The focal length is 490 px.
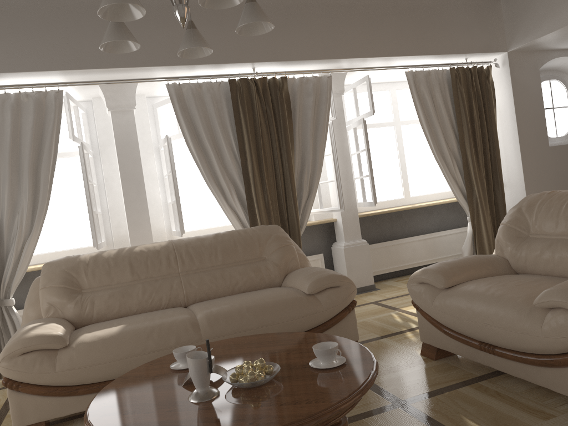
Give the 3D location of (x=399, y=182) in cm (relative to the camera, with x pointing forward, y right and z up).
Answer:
(600, 140, 38)

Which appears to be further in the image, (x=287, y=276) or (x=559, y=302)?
(x=287, y=276)

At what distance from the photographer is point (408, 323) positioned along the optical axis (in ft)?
12.4

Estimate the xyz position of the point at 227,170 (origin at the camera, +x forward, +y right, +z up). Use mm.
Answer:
(4411, -505, 386)

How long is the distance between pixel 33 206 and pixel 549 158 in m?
5.16

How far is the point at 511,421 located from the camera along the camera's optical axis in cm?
210

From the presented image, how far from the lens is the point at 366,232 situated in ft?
18.5

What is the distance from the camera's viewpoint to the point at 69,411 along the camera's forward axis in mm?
2671

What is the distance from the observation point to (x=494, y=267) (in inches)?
114

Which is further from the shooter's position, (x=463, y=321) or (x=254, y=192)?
(x=254, y=192)

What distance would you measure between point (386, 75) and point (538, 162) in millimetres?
1904

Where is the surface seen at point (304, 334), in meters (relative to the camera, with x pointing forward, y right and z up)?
(2.46, 0.10, -0.61)

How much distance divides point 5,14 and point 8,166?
1.13 meters

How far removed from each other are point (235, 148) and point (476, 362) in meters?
2.63

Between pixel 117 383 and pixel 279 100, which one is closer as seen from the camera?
pixel 117 383

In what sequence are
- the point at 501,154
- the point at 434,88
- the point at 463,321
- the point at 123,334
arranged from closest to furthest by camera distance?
the point at 463,321
the point at 123,334
the point at 434,88
the point at 501,154

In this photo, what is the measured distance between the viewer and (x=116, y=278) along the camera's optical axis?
3.32 meters

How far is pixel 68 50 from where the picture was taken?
3.80 m

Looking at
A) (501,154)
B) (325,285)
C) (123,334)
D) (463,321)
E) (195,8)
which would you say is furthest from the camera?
(501,154)

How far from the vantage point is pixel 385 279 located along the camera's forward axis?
5.68 meters

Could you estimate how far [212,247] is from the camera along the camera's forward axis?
3588 mm

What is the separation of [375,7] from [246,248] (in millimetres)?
2729

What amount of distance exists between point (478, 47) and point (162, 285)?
4.01 m
